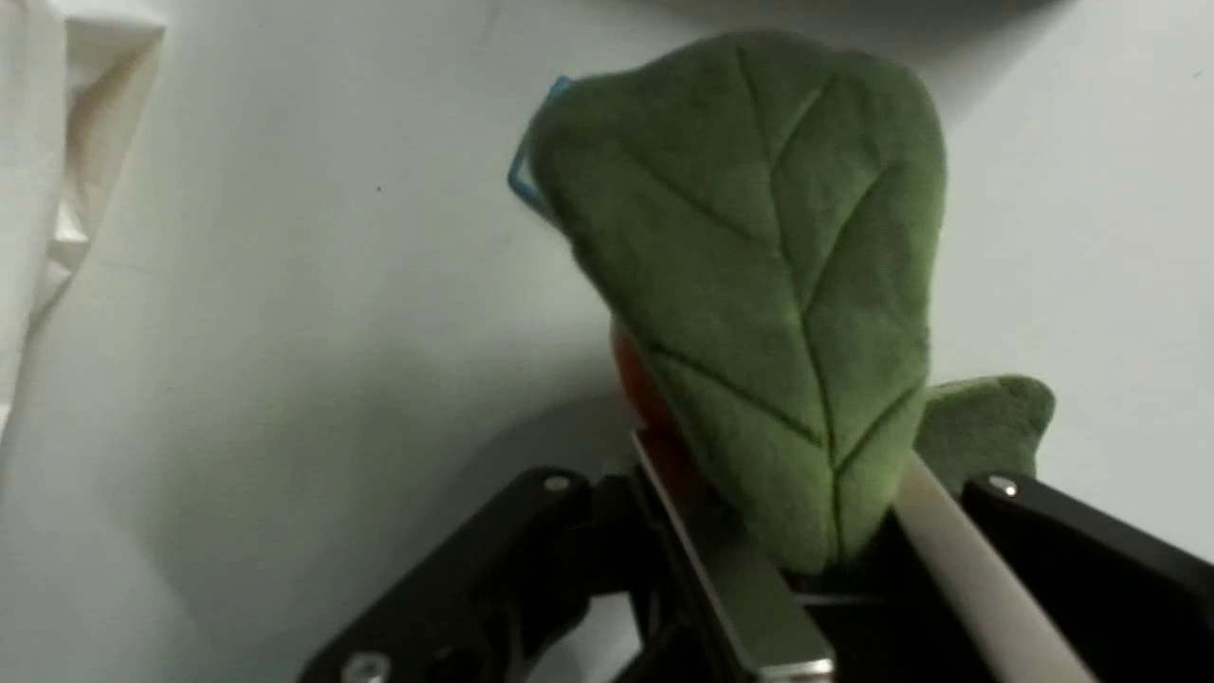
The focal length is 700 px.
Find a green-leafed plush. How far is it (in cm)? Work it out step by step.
Pixel: (786, 236)
Endpoints: (643, 359), (946, 176)
Apparent size = √((946 − 643)² + (359 − 176)²) = 354 px
Physical size ≈ 4.8 cm
Depth = focal length × physical size / apparent size = 700 × 4.8 / 354 = 9.5 cm
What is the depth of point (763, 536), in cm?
9.5
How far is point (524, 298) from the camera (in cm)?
20.6
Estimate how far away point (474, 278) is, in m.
0.21
